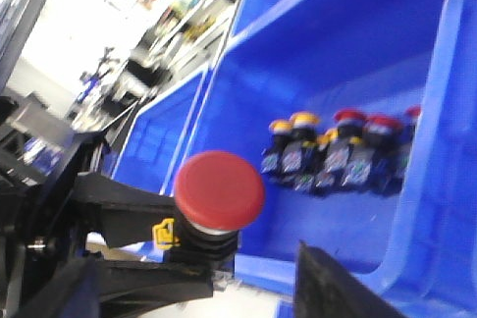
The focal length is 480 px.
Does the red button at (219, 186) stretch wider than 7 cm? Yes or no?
No.
